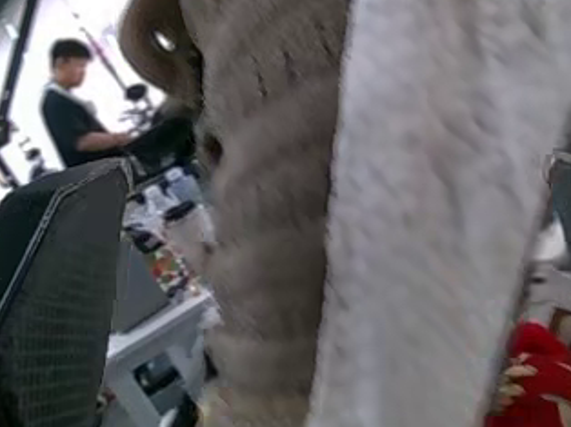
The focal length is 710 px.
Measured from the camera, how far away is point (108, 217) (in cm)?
10.0

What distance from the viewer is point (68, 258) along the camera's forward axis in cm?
8.2

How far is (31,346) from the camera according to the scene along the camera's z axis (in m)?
0.071

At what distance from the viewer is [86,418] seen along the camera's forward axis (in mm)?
88

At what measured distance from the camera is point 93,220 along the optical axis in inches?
3.68

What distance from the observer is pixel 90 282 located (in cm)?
9.0

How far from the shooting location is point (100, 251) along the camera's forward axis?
0.314ft

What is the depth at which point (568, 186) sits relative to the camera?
0.097 meters

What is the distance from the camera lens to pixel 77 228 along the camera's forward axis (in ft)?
0.282
